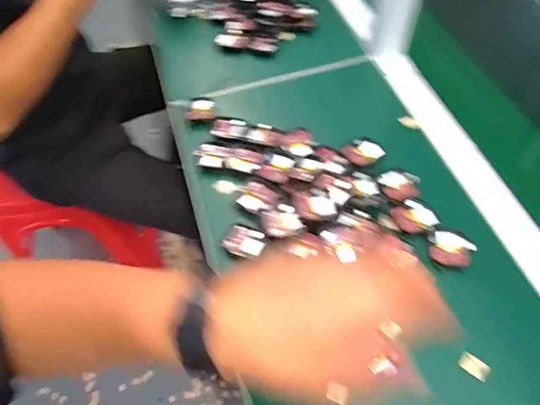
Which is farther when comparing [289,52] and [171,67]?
[171,67]

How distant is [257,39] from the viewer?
635 millimetres

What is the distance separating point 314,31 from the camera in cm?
63.3

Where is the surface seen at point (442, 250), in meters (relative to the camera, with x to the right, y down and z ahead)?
(0.179, 0.051, 0.405)

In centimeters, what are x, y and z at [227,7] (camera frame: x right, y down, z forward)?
(-6.6, -30.9, 66.7)

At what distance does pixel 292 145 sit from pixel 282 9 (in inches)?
10.47

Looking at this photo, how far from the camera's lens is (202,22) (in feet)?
2.23

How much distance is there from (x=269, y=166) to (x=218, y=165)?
0.200 ft

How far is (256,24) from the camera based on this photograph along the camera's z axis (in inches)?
25.38

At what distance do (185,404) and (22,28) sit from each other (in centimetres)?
87.6

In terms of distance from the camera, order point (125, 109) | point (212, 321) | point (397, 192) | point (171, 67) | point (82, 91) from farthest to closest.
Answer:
point (125, 109) > point (82, 91) > point (171, 67) > point (397, 192) > point (212, 321)

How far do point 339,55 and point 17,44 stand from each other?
438mm

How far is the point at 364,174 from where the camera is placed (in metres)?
0.47

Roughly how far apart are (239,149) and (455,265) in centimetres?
28.0

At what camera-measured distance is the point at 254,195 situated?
0.45 m

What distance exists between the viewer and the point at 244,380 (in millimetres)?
237

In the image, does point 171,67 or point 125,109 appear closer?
point 171,67

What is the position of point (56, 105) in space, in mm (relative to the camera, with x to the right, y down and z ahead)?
(-402, -180, 783)

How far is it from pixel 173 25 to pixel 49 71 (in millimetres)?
226

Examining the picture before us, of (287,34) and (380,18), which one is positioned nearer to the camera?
(380,18)

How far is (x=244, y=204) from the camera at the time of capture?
453 mm

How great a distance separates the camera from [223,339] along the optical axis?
0.758 ft

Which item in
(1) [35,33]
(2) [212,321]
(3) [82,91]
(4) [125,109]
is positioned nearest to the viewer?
(2) [212,321]
